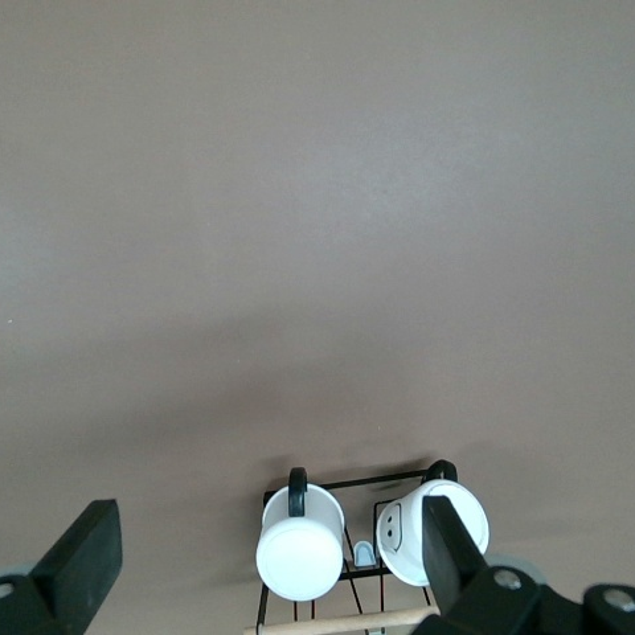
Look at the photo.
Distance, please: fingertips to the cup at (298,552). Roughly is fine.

38 centimetres.

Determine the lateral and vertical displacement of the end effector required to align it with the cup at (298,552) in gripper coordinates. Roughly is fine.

1 centimetre to the right and 21 centimetres down.

